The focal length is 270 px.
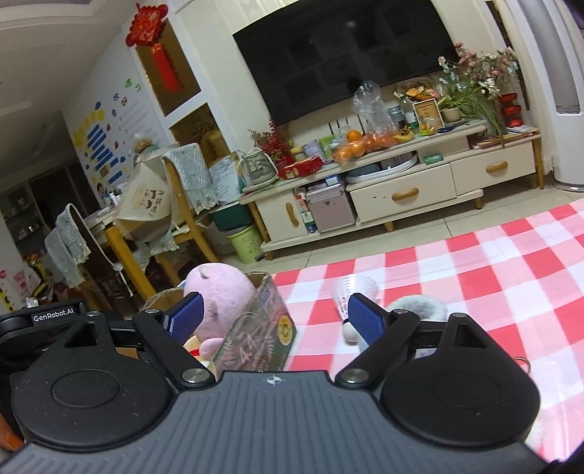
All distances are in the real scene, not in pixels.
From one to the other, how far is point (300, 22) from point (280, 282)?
1.39 metres

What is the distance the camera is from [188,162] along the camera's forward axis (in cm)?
149.8

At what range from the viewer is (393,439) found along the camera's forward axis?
1.51 inches

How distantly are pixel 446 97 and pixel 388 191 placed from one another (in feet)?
2.02

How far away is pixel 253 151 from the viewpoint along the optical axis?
1489 mm

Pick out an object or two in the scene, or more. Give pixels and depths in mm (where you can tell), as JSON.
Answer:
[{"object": "clear plastic cup", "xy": [356, 288]}, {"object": "cardboard box", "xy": [256, 339]}, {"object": "pink pig plush", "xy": [219, 295], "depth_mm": 264}, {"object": "TV stand", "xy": [402, 190], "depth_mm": 1155}, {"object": "red-and-white checked cloth", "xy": [493, 277], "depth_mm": 249}, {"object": "black television", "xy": [347, 55], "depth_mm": 1167}]

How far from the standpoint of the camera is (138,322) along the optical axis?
0.269ft

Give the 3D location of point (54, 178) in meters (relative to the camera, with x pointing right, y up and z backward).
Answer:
(-3.378, 0.802, -3.065)

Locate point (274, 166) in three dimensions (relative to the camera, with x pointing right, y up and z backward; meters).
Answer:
(-0.021, 0.348, -1.451)

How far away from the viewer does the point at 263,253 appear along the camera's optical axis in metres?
1.67

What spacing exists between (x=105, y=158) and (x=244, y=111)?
1.56 meters

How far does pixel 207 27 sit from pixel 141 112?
32.89 inches

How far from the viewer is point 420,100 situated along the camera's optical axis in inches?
44.65

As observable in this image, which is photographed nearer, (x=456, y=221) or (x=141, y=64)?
(x=456, y=221)

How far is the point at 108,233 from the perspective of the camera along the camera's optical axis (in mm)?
1348

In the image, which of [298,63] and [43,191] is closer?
[298,63]

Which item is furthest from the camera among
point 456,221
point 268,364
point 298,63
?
point 298,63

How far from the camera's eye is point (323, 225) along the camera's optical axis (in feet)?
4.46
